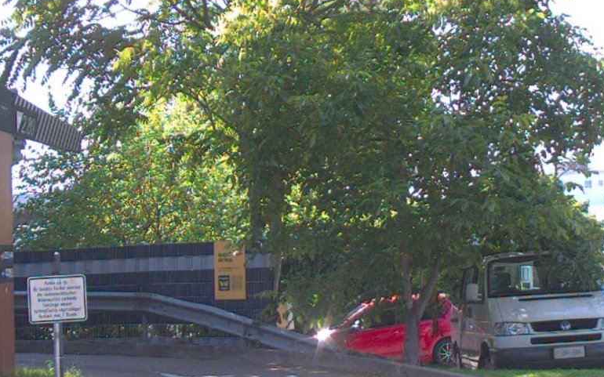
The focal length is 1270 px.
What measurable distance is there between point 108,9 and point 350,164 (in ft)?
23.4

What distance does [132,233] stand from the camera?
84.7 feet

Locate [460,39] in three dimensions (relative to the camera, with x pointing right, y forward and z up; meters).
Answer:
(2.32, 18.53, 2.07)

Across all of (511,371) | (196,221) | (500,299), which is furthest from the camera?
(196,221)

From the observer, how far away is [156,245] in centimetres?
2467

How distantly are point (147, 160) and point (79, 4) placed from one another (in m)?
6.70

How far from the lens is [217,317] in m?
18.8

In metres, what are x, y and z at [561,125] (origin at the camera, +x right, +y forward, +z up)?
(3.60, 17.56, 0.84)

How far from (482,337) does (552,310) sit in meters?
1.48

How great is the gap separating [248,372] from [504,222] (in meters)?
3.77

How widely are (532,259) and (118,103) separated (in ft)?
28.7

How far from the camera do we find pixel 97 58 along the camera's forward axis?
20436mm

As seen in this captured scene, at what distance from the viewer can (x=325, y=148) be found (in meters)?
16.5

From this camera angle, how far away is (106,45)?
20.0 m

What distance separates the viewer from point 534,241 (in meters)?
16.7

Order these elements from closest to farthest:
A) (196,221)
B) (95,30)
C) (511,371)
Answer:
(511,371) → (95,30) → (196,221)

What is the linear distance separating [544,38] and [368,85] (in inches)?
118

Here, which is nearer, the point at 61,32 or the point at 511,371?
the point at 511,371

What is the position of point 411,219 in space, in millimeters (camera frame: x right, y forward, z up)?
(1395, 16081, -373)

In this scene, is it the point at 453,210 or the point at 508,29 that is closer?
the point at 453,210

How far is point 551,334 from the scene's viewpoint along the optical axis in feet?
52.5

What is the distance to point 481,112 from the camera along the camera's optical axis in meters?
17.9
